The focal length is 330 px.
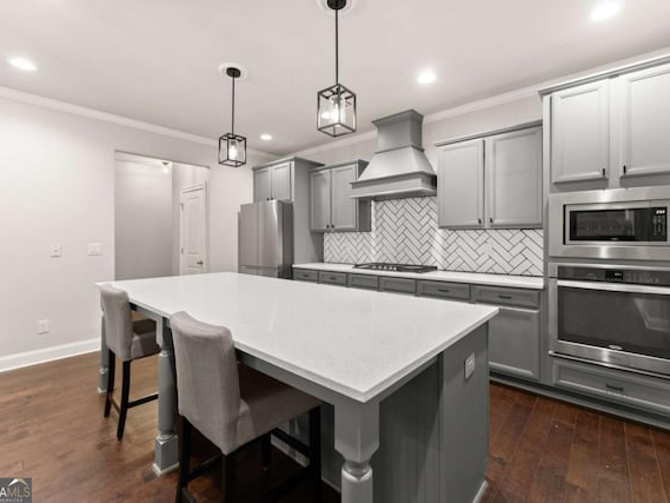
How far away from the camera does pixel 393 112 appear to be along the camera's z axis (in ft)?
12.4

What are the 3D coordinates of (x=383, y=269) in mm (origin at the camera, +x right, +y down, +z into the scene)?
(565, 208, 3847)

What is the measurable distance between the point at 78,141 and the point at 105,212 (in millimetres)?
795

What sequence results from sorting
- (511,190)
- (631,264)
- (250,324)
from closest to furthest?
(250,324) → (631,264) → (511,190)

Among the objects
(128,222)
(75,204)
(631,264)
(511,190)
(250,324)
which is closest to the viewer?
(250,324)

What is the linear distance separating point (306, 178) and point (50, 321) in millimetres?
3397

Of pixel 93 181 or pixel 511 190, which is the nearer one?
pixel 511 190

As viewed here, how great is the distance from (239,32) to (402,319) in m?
2.25

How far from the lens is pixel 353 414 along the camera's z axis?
849 millimetres

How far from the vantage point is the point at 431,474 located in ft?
3.94

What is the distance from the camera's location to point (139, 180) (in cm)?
592

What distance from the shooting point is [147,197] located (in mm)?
6012

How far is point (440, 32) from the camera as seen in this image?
2317 millimetres

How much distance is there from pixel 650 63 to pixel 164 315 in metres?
3.30

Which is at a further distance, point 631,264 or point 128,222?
point 128,222

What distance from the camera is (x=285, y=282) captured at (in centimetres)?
265

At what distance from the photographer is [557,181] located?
2477 millimetres

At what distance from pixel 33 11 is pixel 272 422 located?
2.86m

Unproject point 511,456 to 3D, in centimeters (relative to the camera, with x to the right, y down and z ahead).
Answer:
(102, 118, 190)

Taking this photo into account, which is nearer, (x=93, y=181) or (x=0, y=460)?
(x=0, y=460)

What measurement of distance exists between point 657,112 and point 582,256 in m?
1.00

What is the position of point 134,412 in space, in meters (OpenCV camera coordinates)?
(-1.45, 1.17, 2.37)

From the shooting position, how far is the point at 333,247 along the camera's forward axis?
194 inches
